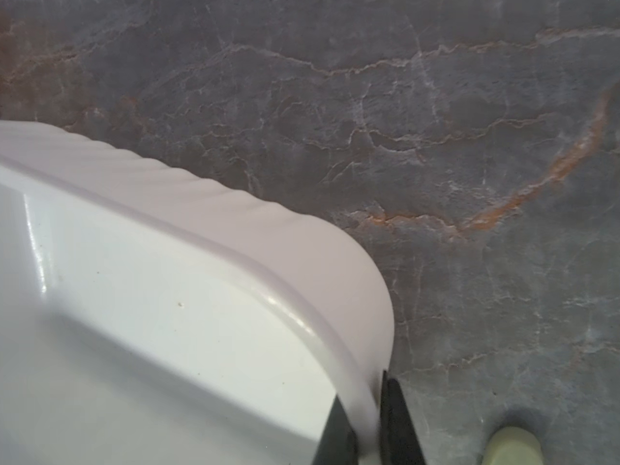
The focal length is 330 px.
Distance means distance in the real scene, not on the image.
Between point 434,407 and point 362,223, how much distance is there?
0.090 m

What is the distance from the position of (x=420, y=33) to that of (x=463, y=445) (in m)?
0.184

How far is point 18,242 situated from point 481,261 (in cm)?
29.8

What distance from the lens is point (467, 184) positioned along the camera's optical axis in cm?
14.0

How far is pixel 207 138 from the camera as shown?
197 millimetres

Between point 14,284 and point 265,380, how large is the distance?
19.4 cm

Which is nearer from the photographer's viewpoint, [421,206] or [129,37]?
[421,206]

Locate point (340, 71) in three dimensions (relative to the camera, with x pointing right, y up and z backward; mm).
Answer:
(16, 77, -162)

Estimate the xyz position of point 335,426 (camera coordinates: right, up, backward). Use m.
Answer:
(0.007, -0.042, -0.078)

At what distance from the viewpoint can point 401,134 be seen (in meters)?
0.151

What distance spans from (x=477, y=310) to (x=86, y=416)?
227mm

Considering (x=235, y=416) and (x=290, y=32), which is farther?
(x=235, y=416)

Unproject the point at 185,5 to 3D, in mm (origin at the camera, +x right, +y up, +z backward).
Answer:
(-70, 124, -197)

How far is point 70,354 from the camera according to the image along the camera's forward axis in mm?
236

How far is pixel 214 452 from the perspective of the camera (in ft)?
0.644

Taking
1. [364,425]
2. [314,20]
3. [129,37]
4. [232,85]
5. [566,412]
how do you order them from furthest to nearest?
1. [129,37]
2. [232,85]
3. [314,20]
4. [566,412]
5. [364,425]

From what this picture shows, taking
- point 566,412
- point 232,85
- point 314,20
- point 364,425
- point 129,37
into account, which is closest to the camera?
point 364,425

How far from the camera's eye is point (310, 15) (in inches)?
6.55

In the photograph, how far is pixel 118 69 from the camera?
22.1 cm

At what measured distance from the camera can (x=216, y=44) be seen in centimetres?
19.0

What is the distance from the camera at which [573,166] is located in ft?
0.400

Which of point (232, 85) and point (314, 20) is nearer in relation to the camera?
point (314, 20)

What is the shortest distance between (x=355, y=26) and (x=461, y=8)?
0.165 ft
